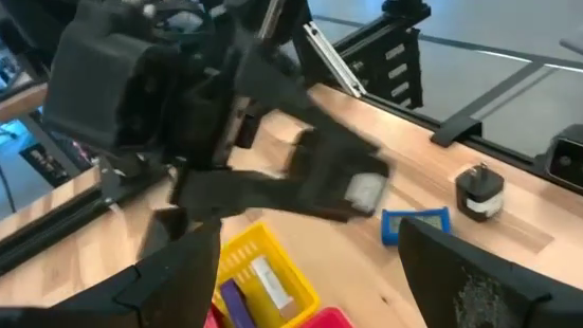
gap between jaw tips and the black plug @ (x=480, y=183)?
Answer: It measures 259 mm.
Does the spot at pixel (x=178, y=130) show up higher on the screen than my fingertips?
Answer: Yes.
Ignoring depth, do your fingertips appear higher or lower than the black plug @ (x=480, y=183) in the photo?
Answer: In the photo, the fingertips appear lower than the black plug @ (x=480, y=183).
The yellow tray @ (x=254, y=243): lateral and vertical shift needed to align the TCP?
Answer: About 38 mm left and 127 mm down.
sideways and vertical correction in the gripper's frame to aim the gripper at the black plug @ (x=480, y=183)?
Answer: Move the gripper 168 mm right and 58 mm down.
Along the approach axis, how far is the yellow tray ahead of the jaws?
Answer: 198 mm more.
